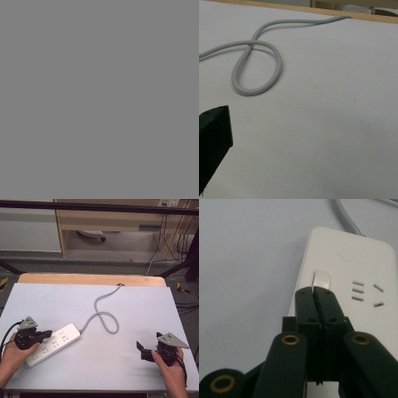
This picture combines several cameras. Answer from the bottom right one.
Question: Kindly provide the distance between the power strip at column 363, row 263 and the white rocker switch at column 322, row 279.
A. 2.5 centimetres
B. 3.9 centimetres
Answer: B. 3.9 centimetres

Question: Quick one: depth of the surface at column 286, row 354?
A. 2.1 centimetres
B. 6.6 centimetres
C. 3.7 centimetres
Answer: B. 6.6 centimetres

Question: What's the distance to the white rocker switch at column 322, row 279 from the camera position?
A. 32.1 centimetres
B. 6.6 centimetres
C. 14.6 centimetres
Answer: C. 14.6 centimetres

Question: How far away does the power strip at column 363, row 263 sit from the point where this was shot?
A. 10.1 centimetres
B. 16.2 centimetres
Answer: B. 16.2 centimetres

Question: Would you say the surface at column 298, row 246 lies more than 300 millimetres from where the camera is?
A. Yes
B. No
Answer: B. No

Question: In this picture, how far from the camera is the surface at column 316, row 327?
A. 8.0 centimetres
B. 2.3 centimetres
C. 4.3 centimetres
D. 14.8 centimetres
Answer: A. 8.0 centimetres

